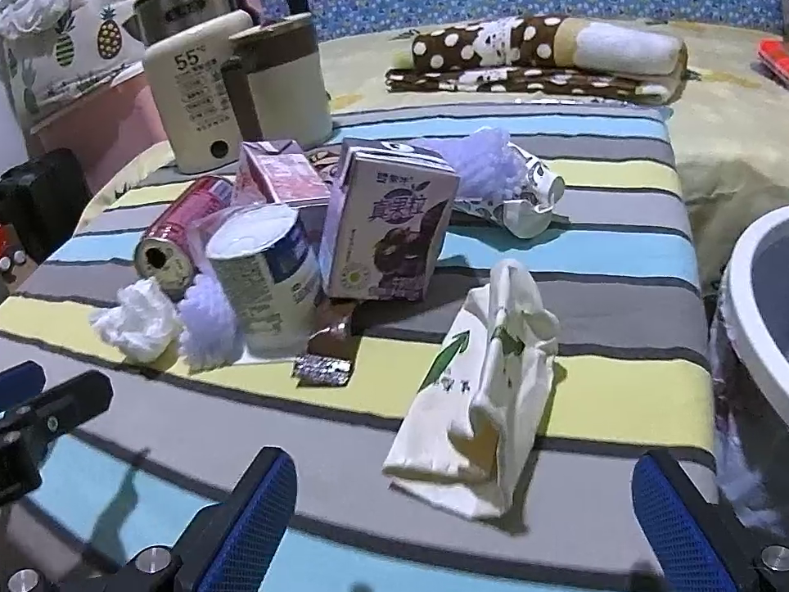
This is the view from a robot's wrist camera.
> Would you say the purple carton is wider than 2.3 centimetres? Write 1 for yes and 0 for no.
1
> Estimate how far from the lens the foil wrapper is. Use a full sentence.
From the viewpoint of this photo, the foil wrapper is 22.2 centimetres away.
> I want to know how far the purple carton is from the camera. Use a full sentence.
In this image, the depth of the purple carton is roughly 22.6 centimetres.
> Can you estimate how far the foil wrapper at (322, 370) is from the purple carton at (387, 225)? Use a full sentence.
The vector from the purple carton to the foil wrapper has a length of 7.2 centimetres.
